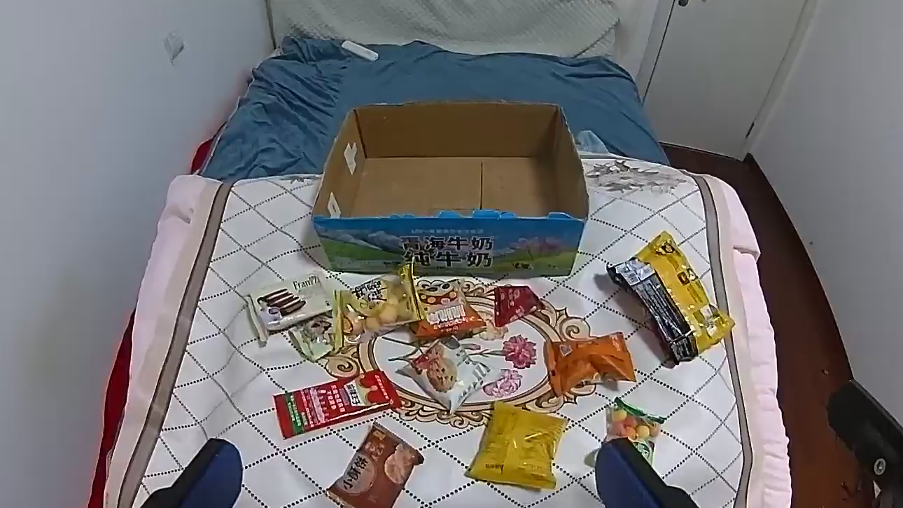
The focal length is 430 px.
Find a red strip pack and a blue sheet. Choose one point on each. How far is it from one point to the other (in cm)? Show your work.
Red strip pack: at (337, 402), depth ≈ 44.4 cm
Blue sheet: at (450, 76), depth ≈ 146.5 cm
Gap in the image plane ≈ 98.8 cm
Depth gap = 146.5 - 44.4 = 102.1 cm
Straight-line distance = sqrt(gap in the image plane^2 + depth gap^2) = sqrt(98.8^2 + 102.1^2) = 142.1 cm
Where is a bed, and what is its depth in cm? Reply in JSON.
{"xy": [757, 455], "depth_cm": 40.9}
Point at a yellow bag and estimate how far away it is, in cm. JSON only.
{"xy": [518, 446], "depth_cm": 40.8}
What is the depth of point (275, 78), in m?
1.360
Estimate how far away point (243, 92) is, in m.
1.382
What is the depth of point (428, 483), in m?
0.397
